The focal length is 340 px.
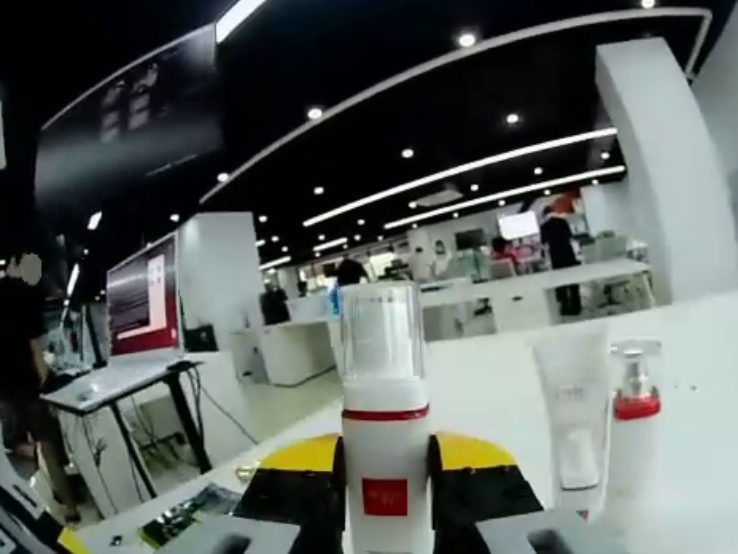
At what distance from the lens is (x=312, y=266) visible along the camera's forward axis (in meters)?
5.285

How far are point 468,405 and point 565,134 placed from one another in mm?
5052

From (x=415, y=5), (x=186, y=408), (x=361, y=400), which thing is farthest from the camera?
(x=415, y=5)

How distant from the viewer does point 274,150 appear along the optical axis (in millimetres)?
3538

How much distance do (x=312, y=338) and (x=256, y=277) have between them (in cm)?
157.9

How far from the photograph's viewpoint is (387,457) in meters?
0.091

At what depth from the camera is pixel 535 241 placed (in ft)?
15.407

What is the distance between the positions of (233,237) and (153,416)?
3501 millimetres

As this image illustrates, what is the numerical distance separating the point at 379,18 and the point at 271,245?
4119 mm

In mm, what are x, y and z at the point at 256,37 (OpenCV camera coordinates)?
(-825, -1728, 1874)

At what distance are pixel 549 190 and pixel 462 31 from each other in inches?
147.89

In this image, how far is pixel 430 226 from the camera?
5431mm

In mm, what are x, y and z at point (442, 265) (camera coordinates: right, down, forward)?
(1203, -199, 5398)

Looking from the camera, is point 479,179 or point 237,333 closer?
point 237,333

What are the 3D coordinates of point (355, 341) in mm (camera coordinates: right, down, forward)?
(-4, 18, 94)

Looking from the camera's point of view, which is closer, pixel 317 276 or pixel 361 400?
pixel 361 400

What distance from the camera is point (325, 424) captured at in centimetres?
60.5

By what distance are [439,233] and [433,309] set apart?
2396 millimetres

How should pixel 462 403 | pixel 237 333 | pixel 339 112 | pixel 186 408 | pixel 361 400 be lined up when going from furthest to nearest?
pixel 237 333 > pixel 339 112 > pixel 186 408 > pixel 462 403 > pixel 361 400

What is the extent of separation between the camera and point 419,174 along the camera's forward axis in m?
5.140

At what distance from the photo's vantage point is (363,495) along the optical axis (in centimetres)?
9.3

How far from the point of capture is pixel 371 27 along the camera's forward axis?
1998 mm

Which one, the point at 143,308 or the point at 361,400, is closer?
the point at 361,400
